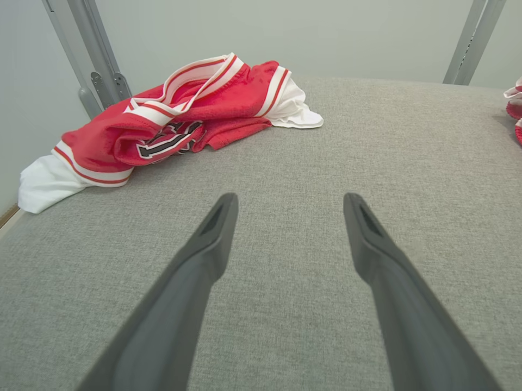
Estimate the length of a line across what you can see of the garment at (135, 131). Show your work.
Actual size ≈ 29.2 cm
Edge pixels: (34, 162), (294, 83)
Apparent size = sqrt((294 - 34)^2 + (162 - 83)^2) = 272 px
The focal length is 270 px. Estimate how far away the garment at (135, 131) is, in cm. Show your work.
Depth = focal length * actual size / apparent size = 270 * 29.2 / 272 = 29.0 cm
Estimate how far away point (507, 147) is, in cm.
28.2
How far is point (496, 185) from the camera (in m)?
0.24
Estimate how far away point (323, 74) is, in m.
0.76
